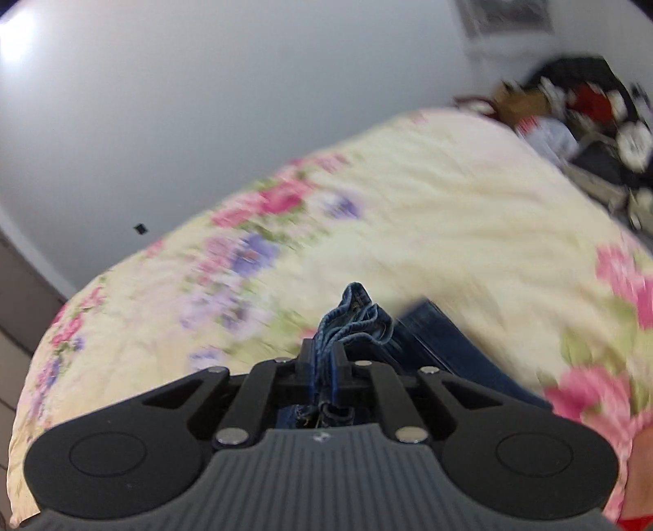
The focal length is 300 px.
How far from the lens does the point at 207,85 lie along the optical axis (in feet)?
4.533

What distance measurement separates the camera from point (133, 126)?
1465mm

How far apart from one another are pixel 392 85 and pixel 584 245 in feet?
5.212

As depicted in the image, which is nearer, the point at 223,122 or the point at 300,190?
the point at 300,190

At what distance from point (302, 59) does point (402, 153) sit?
1231mm

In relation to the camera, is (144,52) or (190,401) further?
(144,52)

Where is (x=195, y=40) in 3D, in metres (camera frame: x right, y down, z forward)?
(-0.701, -1.277, 1.186)

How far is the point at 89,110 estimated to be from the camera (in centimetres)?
131.1

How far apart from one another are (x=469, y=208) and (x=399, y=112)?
58.44 inches

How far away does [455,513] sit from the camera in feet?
0.110

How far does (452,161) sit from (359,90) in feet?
4.280

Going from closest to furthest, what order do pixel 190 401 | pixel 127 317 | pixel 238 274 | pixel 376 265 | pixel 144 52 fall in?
pixel 190 401 < pixel 376 265 < pixel 238 274 < pixel 127 317 < pixel 144 52

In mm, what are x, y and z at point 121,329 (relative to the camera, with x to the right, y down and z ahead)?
(-496, 134, 621)

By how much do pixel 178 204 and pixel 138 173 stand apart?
14.32 inches

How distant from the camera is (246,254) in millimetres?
571

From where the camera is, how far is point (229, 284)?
536mm

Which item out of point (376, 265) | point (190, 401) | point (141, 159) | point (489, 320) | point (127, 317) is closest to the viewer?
point (190, 401)

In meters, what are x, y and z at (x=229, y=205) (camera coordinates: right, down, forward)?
(-0.246, -0.180, 0.757)

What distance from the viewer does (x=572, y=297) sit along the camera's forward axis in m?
0.256

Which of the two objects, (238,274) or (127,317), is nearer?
(238,274)

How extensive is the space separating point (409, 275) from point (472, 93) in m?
1.804

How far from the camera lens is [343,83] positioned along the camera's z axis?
1.454 metres

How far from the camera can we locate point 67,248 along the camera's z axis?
202.3 centimetres
